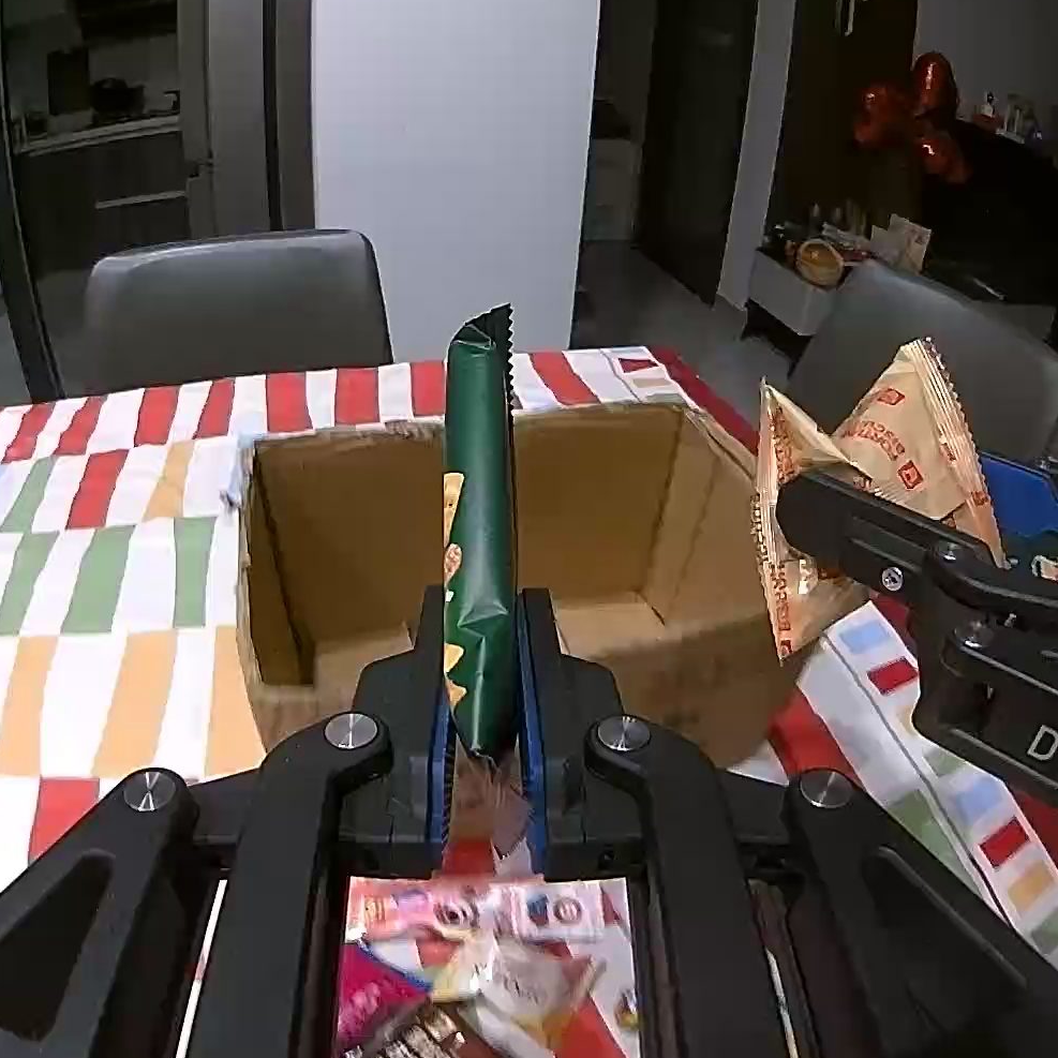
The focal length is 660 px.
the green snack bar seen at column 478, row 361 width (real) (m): 0.011
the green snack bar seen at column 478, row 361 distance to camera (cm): 12.0
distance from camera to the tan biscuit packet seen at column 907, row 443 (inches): 5.3
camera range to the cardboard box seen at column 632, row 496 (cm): 37.2
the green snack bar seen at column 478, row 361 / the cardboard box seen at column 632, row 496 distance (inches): 10.6
